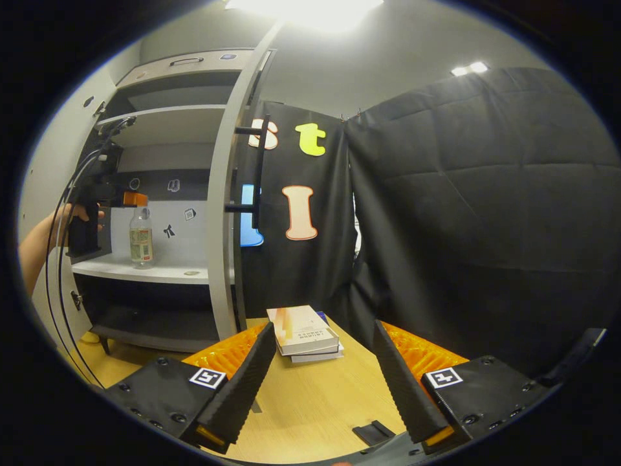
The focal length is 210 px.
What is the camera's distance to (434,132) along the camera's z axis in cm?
65.0

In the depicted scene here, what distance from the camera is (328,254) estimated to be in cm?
104.2

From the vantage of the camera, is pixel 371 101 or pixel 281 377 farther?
pixel 371 101

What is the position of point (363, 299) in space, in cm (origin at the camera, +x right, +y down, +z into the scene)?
(27.4, 39.7, 100.0)

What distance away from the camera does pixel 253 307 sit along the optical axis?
0.871 metres

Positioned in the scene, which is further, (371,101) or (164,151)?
(371,101)

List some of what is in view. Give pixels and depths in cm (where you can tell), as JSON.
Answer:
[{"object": "cabinet shelf", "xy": [168, 272], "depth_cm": 39.5}, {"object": "tabletop", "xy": [310, 400]}]

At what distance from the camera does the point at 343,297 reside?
106.9cm

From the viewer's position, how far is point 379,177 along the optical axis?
3.006ft

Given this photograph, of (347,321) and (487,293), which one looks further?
(347,321)

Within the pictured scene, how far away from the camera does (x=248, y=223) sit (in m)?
0.820

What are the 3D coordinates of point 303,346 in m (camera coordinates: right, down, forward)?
(-0.027, 0.368, 0.503)

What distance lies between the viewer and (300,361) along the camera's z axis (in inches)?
20.60

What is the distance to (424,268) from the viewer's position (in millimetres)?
718

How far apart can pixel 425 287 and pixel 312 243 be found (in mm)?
572

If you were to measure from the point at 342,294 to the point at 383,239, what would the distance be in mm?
421

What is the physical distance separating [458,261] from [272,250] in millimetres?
768

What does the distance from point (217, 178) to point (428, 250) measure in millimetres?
772
